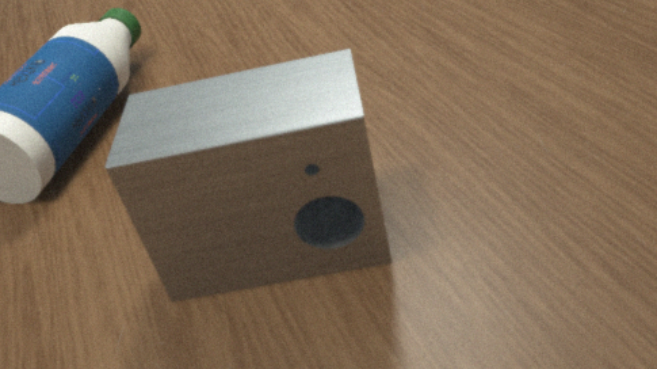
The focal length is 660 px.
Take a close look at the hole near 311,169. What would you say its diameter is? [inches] Approximately 0.2 inches
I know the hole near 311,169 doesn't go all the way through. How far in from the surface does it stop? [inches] Approximately 0.2 inches
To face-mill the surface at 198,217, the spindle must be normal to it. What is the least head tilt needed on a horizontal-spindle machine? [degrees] Approximately 0 degrees
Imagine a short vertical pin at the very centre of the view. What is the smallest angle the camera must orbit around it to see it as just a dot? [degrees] Approximately 51 degrees
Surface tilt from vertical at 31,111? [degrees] Approximately 44 degrees
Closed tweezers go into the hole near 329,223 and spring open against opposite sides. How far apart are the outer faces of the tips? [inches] Approximately 1.1 inches
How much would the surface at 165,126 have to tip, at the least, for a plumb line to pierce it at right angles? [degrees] Approximately 0 degrees
